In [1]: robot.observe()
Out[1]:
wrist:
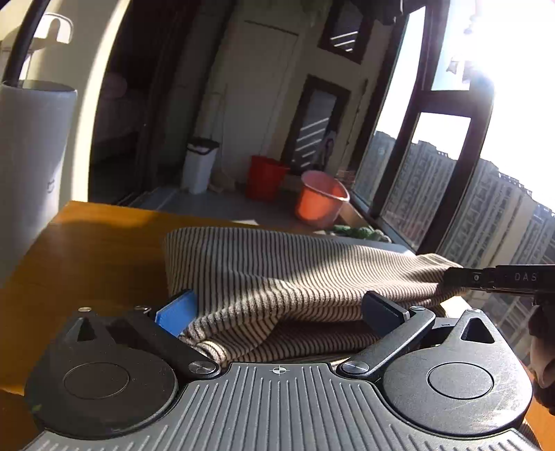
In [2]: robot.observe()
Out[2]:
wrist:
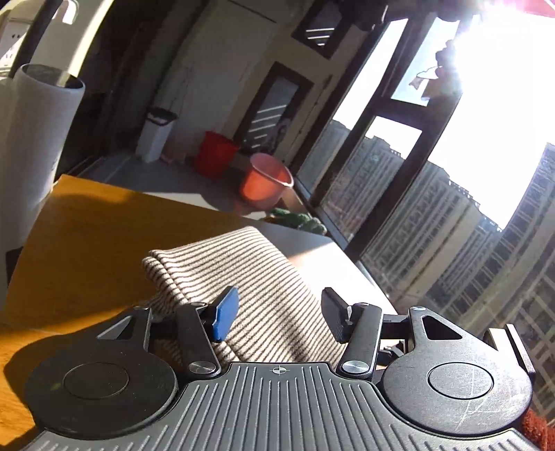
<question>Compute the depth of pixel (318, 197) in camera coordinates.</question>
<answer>around 6.7 ft</answer>
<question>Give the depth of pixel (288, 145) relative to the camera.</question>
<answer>around 8.1 ft</answer>
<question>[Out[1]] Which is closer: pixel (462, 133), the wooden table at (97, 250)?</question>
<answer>the wooden table at (97, 250)</answer>
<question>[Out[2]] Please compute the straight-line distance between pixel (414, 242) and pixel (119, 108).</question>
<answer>around 5.9 ft</answer>
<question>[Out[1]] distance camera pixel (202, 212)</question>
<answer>around 5.3 ft</answer>
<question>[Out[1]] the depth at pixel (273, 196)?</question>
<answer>around 7.0 ft</answer>
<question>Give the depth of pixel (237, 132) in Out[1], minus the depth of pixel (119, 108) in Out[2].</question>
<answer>2.9 ft</answer>
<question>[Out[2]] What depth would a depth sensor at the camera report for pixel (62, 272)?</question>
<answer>around 0.6 ft</answer>
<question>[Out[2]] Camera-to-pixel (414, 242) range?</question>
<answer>around 4.0 ft</answer>
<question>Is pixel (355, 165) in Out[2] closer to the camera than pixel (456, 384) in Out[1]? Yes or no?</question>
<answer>no</answer>
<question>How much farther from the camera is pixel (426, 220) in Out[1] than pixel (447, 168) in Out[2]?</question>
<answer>0.8 ft</answer>
